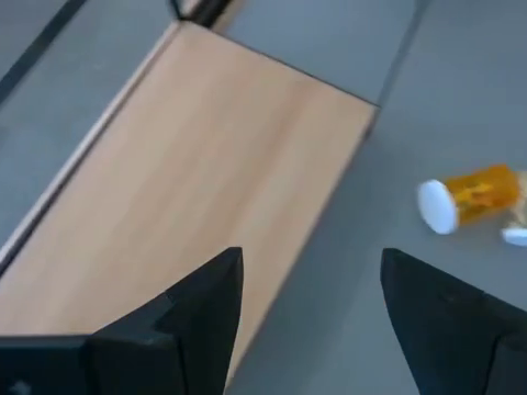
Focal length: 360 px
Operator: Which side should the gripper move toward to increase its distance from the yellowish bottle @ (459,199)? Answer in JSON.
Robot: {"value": "left"}
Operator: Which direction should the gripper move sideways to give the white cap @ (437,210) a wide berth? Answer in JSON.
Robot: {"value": "left"}
